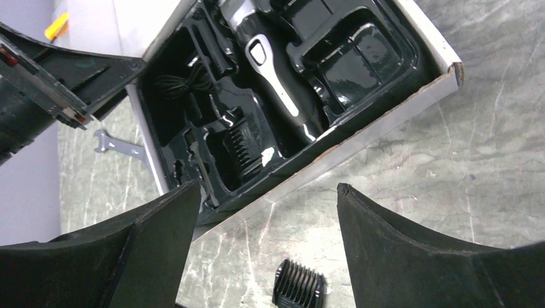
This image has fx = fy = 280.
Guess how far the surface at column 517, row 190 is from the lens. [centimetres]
The camera is 17.3 cm from the surface at column 517, row 190.
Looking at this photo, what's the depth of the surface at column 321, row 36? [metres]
Its depth is about 0.194 m.
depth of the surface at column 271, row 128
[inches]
That's 8.6 in.
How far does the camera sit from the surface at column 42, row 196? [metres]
It's roughly 0.643 m from the lens.
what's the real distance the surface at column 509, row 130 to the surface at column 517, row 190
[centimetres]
3.8 cm
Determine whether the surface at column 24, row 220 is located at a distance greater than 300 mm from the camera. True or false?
true
